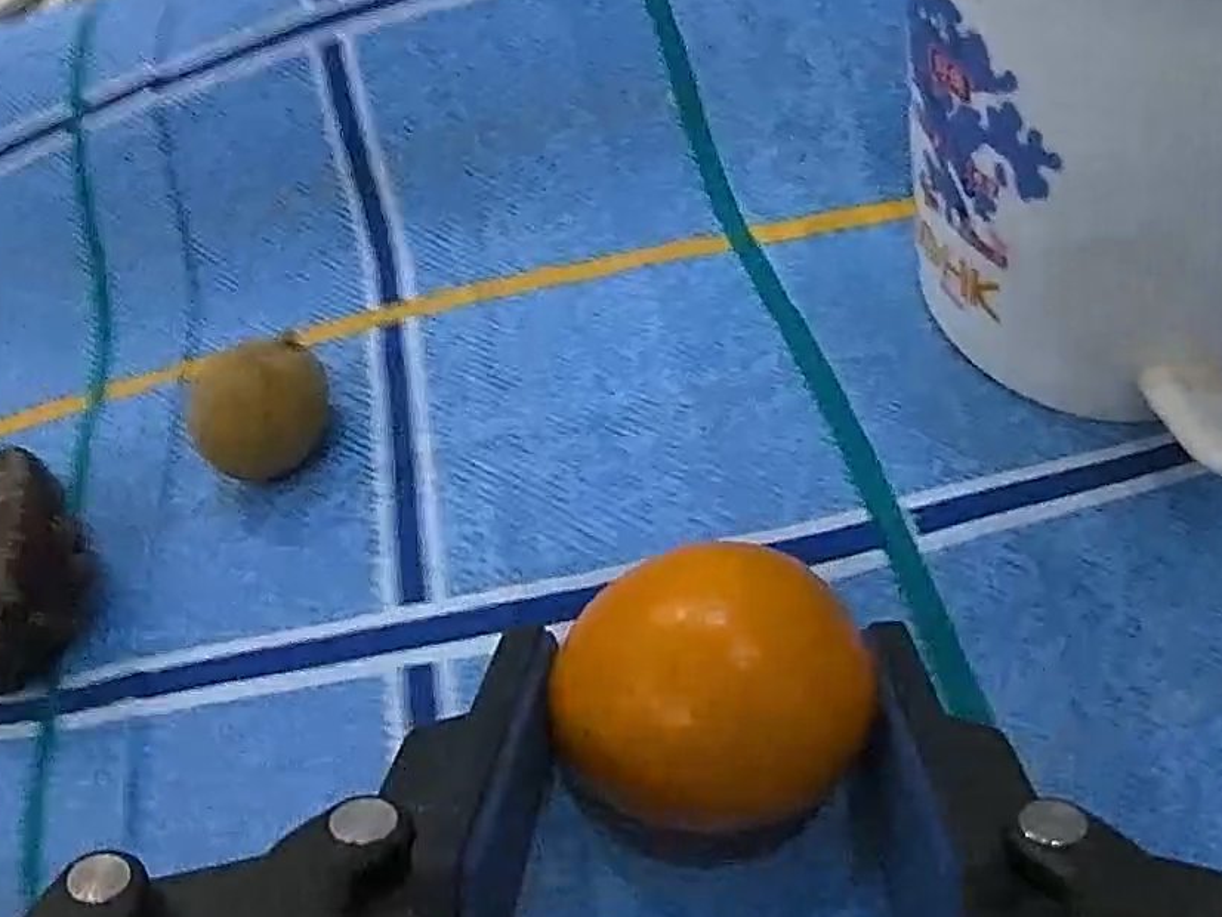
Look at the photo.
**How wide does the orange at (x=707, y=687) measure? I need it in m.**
0.035

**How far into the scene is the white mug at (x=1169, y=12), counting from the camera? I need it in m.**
0.092

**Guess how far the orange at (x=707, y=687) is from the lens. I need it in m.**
0.094

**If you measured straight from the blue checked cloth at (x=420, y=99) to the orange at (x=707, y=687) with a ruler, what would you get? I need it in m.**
0.161

